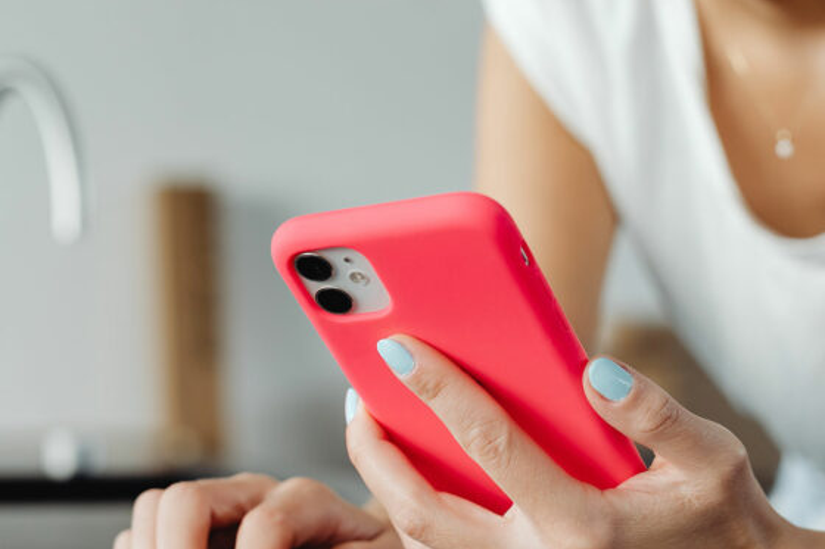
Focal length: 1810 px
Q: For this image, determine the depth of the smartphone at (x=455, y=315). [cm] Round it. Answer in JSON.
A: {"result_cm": 59}
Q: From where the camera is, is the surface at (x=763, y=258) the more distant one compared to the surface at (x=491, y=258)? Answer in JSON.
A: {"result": true}
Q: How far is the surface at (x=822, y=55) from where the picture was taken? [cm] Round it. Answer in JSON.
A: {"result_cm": 100}
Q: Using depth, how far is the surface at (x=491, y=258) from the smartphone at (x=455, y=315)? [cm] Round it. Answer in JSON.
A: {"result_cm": 3}
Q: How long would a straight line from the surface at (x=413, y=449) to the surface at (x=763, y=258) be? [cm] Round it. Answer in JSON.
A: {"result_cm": 40}
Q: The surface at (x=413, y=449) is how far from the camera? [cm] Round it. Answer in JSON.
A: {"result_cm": 65}
